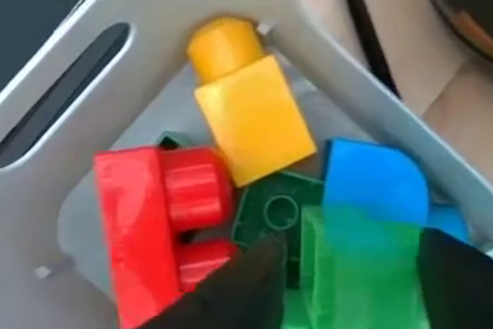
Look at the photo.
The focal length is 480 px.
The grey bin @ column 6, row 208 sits 0.116 m from the gripper's fingertips.
